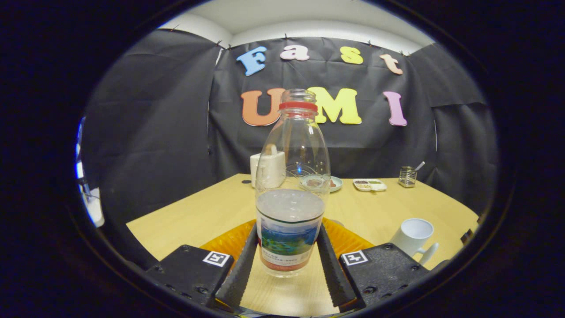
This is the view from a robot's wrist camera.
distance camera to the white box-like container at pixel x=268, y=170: 10.1 cm
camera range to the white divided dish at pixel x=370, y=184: 56.6 cm
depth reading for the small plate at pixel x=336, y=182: 61.3 cm
